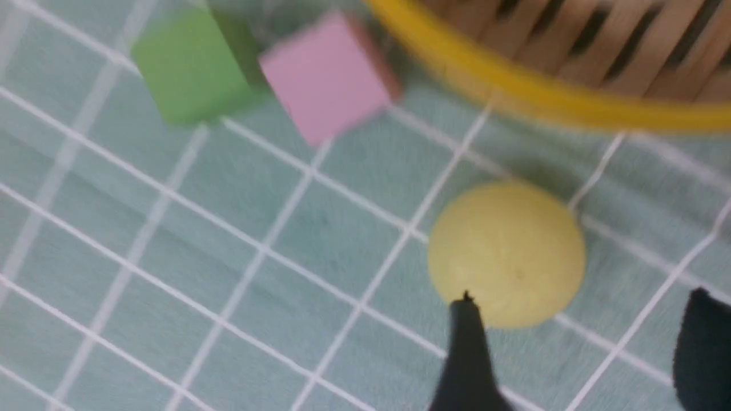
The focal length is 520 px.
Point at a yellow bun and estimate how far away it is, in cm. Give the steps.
Location: (506, 241)
Edges: (441, 214), (575, 294)
Span in the image = sqrt((575 - 441)**2 + (294 - 214)**2) = 156 px
Real span ~ 5.4 cm
Depth = focal length * real span / span in the image = 520 * 5.4 / 156 = 18.0 cm
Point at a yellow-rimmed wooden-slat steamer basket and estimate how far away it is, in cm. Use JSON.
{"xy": [607, 64], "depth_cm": 17.5}
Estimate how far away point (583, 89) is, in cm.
17.7
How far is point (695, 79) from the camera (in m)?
0.172
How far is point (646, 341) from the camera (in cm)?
20.9
